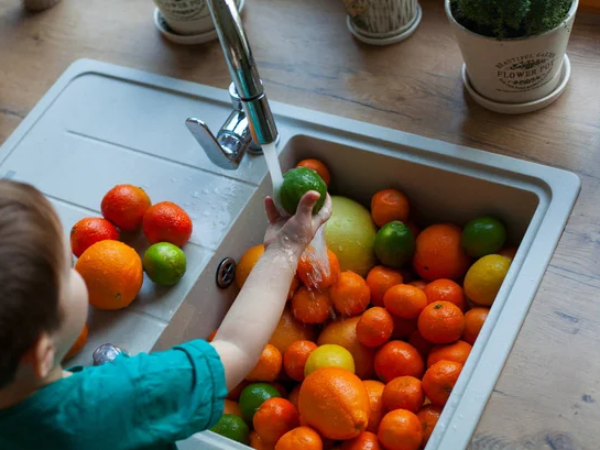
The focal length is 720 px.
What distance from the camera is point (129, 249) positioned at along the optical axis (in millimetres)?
1054

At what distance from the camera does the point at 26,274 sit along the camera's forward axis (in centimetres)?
60

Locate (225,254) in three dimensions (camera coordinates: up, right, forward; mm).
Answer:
(-47, -119, 1154)

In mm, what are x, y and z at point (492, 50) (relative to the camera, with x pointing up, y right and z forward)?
(258, 284, 1064)

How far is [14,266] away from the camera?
0.60m

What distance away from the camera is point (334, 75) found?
1308 millimetres

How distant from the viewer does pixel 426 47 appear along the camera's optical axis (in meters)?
1.30

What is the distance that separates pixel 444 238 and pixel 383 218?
0.36ft

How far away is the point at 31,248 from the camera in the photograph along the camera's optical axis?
2.00 feet

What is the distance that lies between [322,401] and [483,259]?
0.33 m

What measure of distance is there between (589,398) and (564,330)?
9cm

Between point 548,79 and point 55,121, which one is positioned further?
point 55,121

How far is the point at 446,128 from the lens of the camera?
1.17 metres

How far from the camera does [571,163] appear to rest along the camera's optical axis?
1.07 metres

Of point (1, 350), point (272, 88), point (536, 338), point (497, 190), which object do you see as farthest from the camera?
point (272, 88)

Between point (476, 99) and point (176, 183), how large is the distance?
0.51 metres

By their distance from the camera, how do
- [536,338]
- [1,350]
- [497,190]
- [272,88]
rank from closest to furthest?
1. [1,350]
2. [536,338]
3. [497,190]
4. [272,88]

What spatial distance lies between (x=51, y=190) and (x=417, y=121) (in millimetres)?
636

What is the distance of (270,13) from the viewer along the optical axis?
1462 millimetres

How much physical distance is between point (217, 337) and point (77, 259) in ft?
1.27

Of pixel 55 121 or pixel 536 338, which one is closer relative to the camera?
pixel 536 338

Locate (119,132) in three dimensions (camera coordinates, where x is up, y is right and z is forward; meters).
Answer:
(0.17, -0.33, 1.31)

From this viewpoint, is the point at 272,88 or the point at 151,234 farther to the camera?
the point at 272,88
